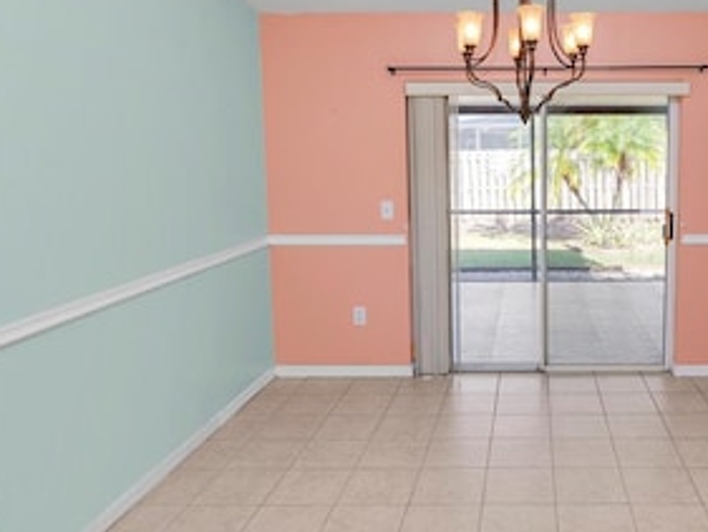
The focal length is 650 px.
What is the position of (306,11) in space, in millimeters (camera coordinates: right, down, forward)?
(-261, -1621, 4269)

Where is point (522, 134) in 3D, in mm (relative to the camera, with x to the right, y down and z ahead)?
(1313, -1018, 4859)

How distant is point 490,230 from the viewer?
581 cm

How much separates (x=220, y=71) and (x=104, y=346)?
1681mm

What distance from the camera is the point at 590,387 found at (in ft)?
13.2

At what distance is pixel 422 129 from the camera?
4.24 metres

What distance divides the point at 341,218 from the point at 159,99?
1.52 m

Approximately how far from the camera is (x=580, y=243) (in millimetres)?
6236

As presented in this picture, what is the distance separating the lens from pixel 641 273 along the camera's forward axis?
7325 mm

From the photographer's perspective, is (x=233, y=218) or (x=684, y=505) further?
(x=233, y=218)

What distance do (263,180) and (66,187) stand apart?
1.89 meters

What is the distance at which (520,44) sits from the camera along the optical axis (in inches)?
90.5

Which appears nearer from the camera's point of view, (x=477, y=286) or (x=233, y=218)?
(x=233, y=218)

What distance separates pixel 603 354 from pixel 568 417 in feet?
4.06

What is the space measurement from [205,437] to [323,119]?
79.1 inches

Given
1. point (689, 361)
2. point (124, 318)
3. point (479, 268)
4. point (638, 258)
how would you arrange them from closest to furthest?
1. point (124, 318)
2. point (689, 361)
3. point (638, 258)
4. point (479, 268)

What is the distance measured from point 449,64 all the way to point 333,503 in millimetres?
2631

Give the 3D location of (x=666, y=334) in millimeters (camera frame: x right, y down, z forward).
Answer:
(2141, 480, 4151)

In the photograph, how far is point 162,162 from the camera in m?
3.32

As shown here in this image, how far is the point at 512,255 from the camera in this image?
9059 mm

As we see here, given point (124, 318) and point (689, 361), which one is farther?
point (689, 361)

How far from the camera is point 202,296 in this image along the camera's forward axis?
377cm

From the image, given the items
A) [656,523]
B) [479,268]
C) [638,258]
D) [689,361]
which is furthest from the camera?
[479,268]
